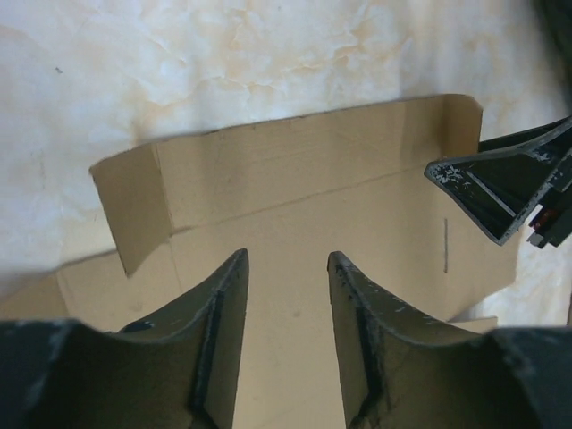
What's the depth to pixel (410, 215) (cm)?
33 cm
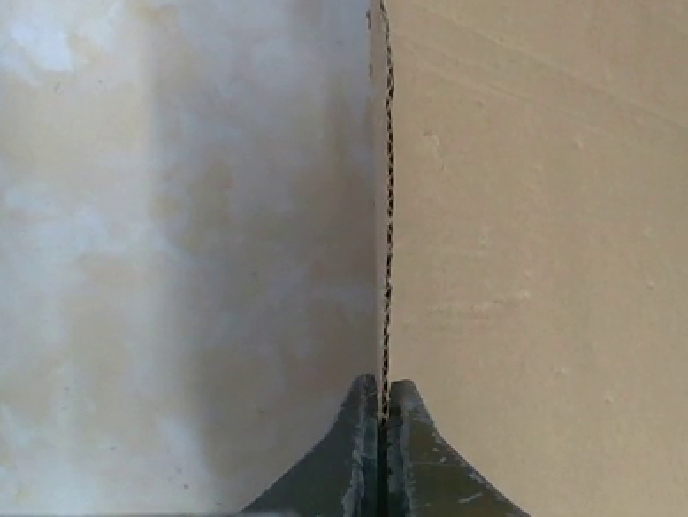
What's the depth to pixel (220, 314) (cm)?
26 cm
